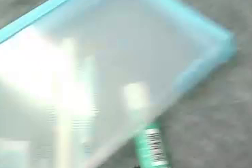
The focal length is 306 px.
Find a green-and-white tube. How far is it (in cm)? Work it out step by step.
Location: (149, 150)
Edge pixels: (138, 159), (165, 153)
Apparent size = sqrt((165 - 138)^2 + (159 - 153)^2) = 28 px
Actual size: about 2.2 cm
Depth = focal length * actual size / apparent size = 306 * 2.2 / 28 = 24.0 cm
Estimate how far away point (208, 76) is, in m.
0.285
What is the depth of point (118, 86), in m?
0.259
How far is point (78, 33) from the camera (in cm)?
27.3
